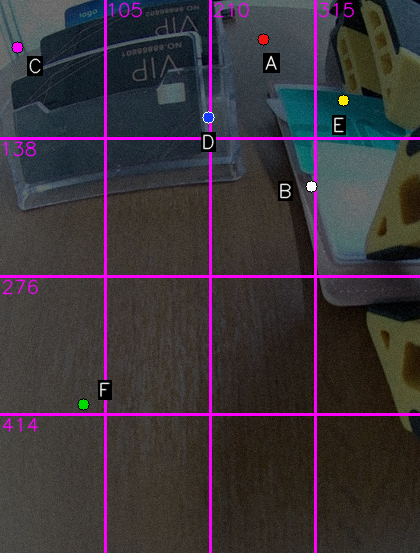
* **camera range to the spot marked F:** 8 centimetres
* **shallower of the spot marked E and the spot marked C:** the spot marked E
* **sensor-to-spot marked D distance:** 11 centimetres
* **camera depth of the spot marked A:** 24 centimetres
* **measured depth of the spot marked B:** 11 centimetres
